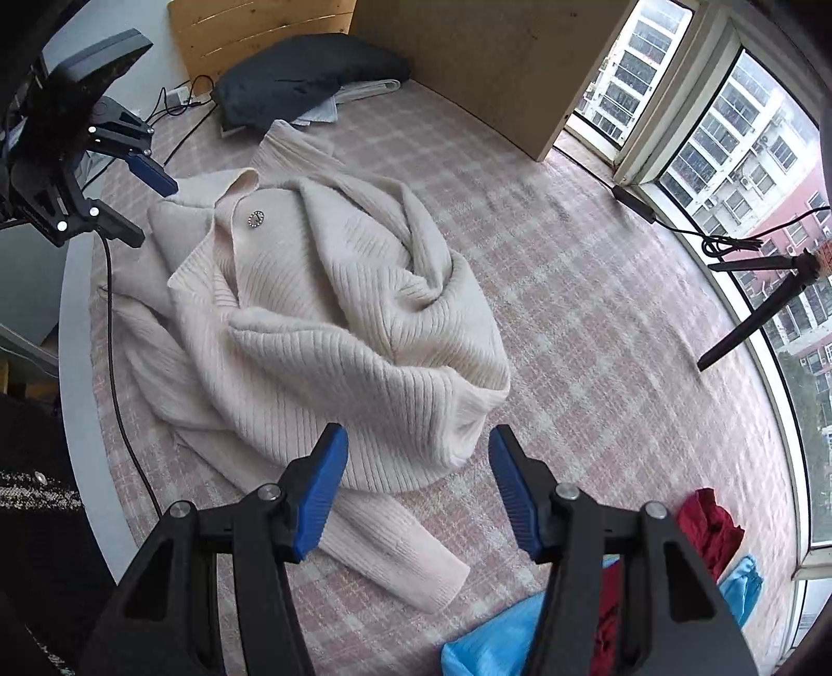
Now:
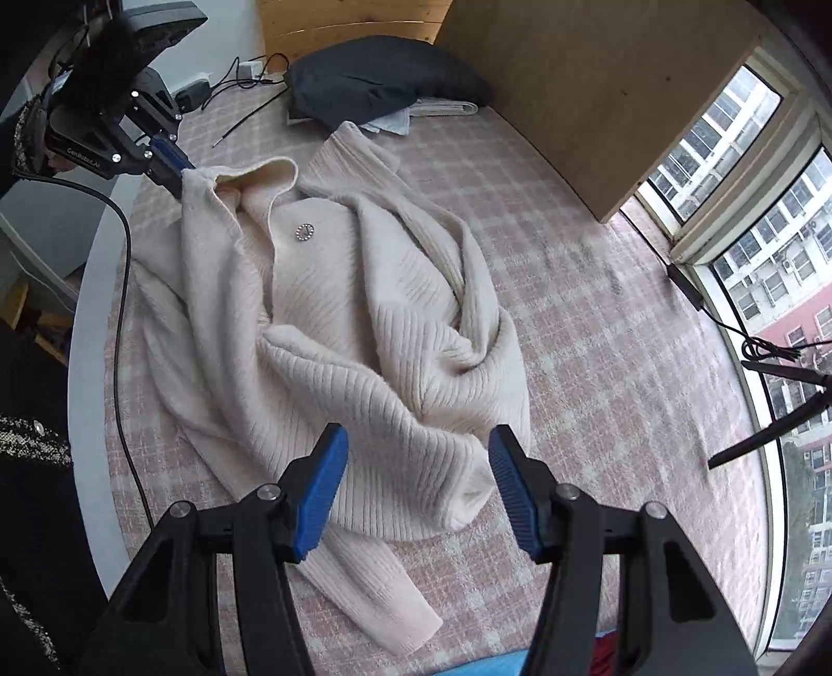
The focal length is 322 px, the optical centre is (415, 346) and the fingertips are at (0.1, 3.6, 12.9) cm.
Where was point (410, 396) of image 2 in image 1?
[377, 336]
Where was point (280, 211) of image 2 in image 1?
[233, 208]
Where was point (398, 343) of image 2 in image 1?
[355, 290]
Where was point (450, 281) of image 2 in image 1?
[397, 234]
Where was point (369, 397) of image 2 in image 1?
[337, 350]
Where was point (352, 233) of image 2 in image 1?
[299, 210]
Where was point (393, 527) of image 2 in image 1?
[397, 479]
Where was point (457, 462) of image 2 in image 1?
[438, 395]
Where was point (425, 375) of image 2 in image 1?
[387, 314]
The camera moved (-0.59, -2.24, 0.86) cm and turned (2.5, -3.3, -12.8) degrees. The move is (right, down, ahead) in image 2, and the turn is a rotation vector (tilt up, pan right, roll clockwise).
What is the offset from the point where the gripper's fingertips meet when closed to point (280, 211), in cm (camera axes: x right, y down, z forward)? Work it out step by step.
In image 1: (233, 208)
Lens distortion: too large to triangulate
Depth by eye ≈ 21.9 cm
Right of the camera ≈ -10.5 cm
Down from the camera ≈ -10.5 cm
Offset = (right, down, depth) − fingertips = (-10.5, -10.5, 21.9) − (0.1, 3.6, 12.9) = (-10.6, -14.1, 9.0) cm
Is that point where the fingertips would close? no
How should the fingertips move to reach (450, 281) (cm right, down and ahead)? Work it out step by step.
In image 1: (397, 234)
Lens distortion: too large to triangulate
Depth by eye ≈ 22.0 cm
Right of the camera ≈ 2.4 cm
Down from the camera ≈ -4.6 cm
Offset = (right, down, depth) − fingertips = (2.4, -4.6, 22.0) − (0.1, 3.6, 12.9) = (2.3, -8.2, 9.1) cm
Is that point where the fingertips would close? no
